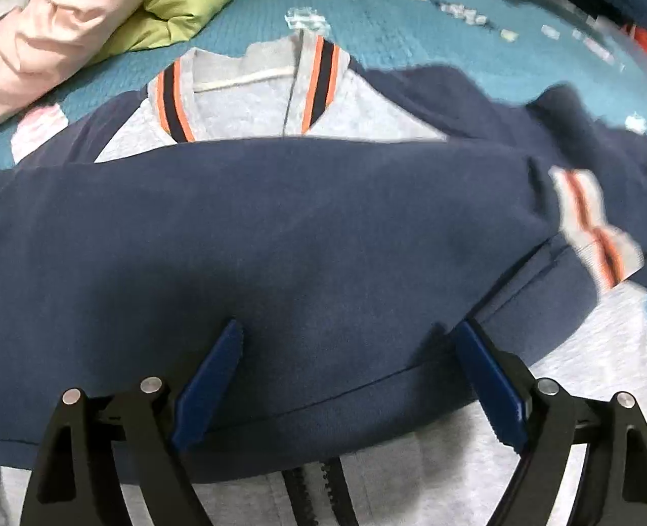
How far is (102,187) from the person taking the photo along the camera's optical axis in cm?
12.5

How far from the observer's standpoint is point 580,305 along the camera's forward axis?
0.12 metres

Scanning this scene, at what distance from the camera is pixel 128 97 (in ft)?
0.54

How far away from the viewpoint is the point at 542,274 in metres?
0.12

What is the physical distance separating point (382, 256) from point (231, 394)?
0.07 metres

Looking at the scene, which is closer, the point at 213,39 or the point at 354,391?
the point at 354,391

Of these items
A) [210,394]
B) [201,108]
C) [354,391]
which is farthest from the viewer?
[201,108]

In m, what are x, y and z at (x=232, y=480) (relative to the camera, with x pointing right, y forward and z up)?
(-0.035, 0.091, -0.081)

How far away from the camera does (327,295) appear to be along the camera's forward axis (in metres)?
0.11

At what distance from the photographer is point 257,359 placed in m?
0.10

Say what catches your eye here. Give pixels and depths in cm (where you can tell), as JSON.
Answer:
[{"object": "pink quilt", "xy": [46, 15]}, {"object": "grey zip jacket", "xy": [259, 115], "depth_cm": 16.4}, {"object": "teal bedspread", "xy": [390, 15], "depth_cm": 25.1}]

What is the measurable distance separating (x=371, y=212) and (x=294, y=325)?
5.1cm

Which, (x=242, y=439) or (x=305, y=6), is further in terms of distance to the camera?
(x=305, y=6)

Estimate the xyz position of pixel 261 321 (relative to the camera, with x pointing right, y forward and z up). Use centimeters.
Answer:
(-2.2, 10.7, -2.1)

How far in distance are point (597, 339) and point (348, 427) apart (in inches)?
5.68

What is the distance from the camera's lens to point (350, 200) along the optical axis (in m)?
0.12

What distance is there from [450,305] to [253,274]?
0.246 feet

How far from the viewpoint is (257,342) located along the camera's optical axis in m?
0.11
